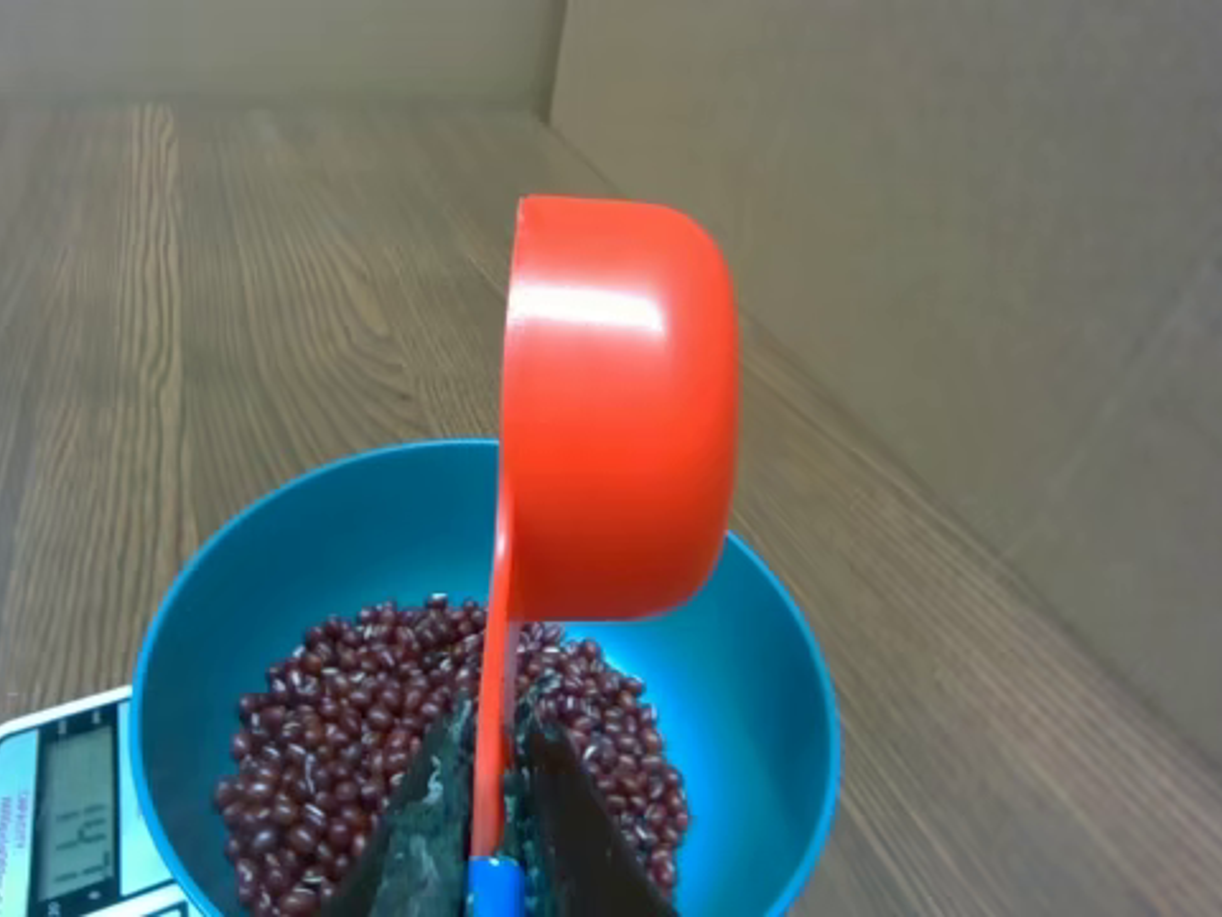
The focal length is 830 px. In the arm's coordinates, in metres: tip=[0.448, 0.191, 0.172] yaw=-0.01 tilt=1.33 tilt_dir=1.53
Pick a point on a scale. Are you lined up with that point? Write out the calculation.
Scale: at (57, 857)
Spot straight below the gripper: below the image
Offset right in the image ≈ -0.108 m
Offset up in the image ≈ 0.058 m
Image right, in the arm's axes = (cos(yaw), sin(yaw)) = (cos(-0.01), sin(-0.01)) = (1.000, -0.010)
Image up, in the arm's axes = (-sin(yaw), cos(yaw)) = (0.010, 1.000)
Move = offset right * image right + offset up * image up = -0.108 * (1.000, -0.010) + 0.058 * (0.010, 1.000) = (-0.107, 0.059) m
New position = tip + move = (0.448, 0.191) + (-0.107, 0.059) = (0.341, 0.250) m
Distance to move = sqrt((-0.107)^2 + 0.059^2) = 0.122 m
Lined up (within 0.02 m)? 0.122 >= 0.02, so no
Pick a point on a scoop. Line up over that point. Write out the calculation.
Scoop: at (617, 345)
Spot straight below the gripper: below the image
Offset right in the image ≈ 0.006 m
Offset up in the image ≈ 0.027 m
Image right, in the arm's axes = (cos(yaw), sin(yaw)) = (cos(-0.01), sin(-0.01)) = (1.000, -0.010)
Image up, in the arm's axes = (-sin(yaw), cos(yaw)) = (0.010, 1.000)
Move = offset right * image right + offset up * image up = 0.006 * (1.000, -0.010) + 0.027 * (0.010, 1.000) = (0.006, 0.027) m
New position = tip + move = (0.448, 0.191) + (0.006, 0.027) = (0.454, 0.218) m
Distance to move = sqrt(0.006^2 + 0.027^2) = 0.028 m
Lined up to begin with (within 0.02 m)? 0.028 >= 0.02, so no
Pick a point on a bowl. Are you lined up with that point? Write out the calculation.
Bowl: at (367, 533)
Spot straight below the gripper: below the image
Offset right in the image ≈ -0.033 m
Offset up in the image ≈ 0.138 m
Image right, in the arm's axes = (cos(yaw), sin(yaw)) = (cos(-0.01), sin(-0.01)) = (1.000, -0.010)
Image up, in the arm's axes = (-sin(yaw), cos(yaw)) = (0.010, 1.000)
Move = offset right * image right + offset up * image up = -0.033 * (1.000, -0.010) + 0.138 * (0.010, 1.000) = (-0.032, 0.138) m
New position = tip + move = (0.448, 0.191) + (-0.032, 0.138) = (0.416, 0.329) m
Distance to move = sqrt((-0.032)^2 + 0.138^2) = 0.142 m
Lined up (within 0.02 m)? 0.142 >= 0.02, so no
